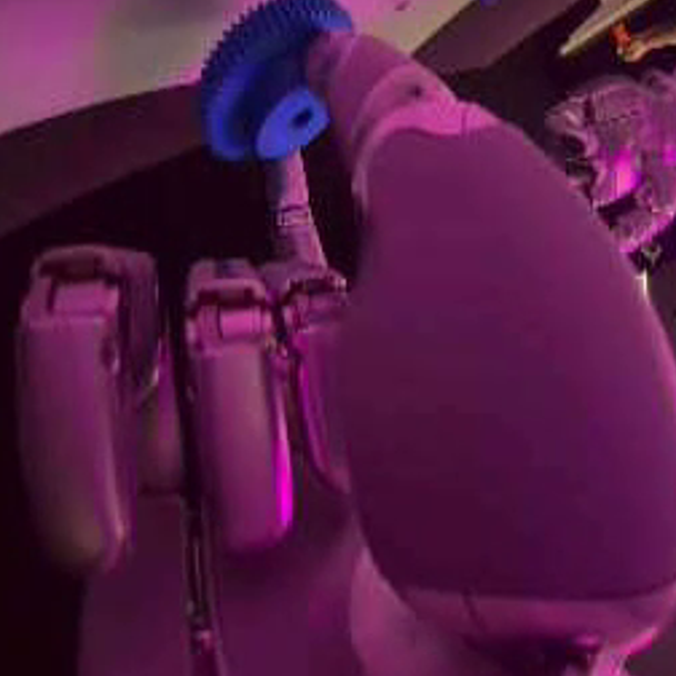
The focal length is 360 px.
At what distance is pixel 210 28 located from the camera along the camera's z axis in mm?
125

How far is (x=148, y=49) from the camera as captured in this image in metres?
0.115

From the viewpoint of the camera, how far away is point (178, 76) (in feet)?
0.475

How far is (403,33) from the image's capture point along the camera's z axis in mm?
242

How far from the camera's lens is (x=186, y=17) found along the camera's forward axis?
0.363ft

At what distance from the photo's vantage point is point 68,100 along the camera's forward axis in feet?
0.362

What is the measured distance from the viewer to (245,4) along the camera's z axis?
0.400 ft
